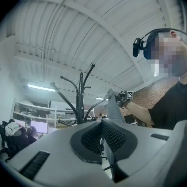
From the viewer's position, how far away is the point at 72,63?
1.547 meters

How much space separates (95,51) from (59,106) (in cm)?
459.7

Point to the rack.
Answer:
(80, 98)

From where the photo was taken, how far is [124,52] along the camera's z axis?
4.070 ft

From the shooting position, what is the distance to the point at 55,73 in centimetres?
178.6

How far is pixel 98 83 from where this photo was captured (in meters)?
2.420

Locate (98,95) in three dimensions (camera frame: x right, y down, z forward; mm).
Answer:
(367, 141, 3808)

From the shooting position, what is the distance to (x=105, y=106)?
15.335 feet

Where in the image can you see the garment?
[114,107]

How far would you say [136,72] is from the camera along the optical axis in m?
1.923

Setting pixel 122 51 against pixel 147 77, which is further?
pixel 147 77

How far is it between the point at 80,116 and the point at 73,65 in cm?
176.6

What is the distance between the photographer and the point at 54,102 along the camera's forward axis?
414.0 centimetres

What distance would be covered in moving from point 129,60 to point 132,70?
0.614 m

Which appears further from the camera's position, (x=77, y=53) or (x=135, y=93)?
(x=135, y=93)

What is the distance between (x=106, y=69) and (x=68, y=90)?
2229 mm

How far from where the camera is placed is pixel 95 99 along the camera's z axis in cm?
426.6

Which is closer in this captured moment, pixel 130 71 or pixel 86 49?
pixel 86 49

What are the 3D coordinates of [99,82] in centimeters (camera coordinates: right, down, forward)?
(24.3, -47.4, 236.0)
